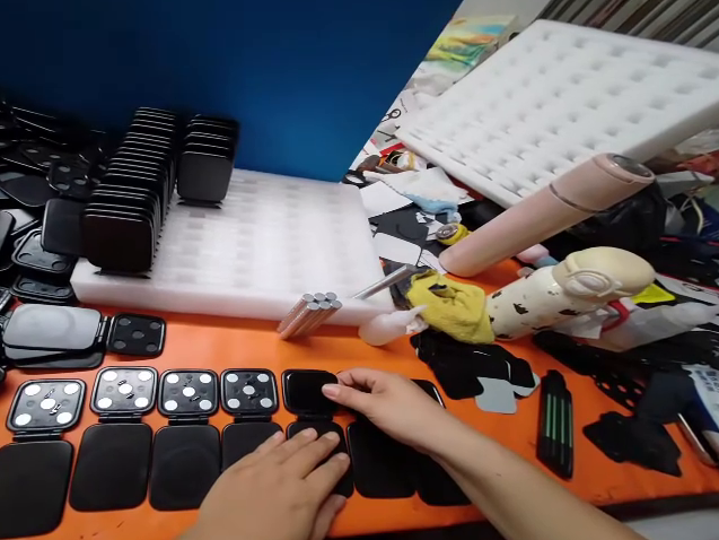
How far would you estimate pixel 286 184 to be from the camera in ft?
1.706

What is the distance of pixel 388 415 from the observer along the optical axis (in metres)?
0.318

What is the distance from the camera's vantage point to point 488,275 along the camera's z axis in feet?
2.157

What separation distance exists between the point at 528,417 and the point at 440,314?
18.0 cm

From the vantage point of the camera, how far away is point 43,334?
10.23 inches

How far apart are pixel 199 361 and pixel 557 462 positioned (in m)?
0.395

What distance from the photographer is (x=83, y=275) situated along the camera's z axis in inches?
11.26

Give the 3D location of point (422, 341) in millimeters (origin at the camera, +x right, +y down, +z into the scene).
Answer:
(73, 120, 492)

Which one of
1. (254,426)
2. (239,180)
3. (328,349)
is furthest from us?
(239,180)

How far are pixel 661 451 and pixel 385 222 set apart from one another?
49.9 centimetres

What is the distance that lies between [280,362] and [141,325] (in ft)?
0.527

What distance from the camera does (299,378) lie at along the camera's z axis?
0.375 meters

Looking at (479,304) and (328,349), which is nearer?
(328,349)

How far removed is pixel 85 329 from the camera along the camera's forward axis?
0.930 feet

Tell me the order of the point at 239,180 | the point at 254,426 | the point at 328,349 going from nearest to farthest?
the point at 254,426 < the point at 328,349 < the point at 239,180

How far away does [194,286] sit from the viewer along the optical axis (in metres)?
0.337

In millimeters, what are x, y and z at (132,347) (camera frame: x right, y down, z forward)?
(-225, 104, 310)

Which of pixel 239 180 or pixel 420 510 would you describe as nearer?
pixel 420 510

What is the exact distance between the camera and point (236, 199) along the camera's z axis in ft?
1.499

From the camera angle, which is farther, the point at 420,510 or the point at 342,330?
the point at 342,330

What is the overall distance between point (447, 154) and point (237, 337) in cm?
57.6

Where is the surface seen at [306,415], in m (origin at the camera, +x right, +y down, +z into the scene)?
(-0.051, 0.194, 0.349)

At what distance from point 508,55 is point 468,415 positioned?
74.8 centimetres
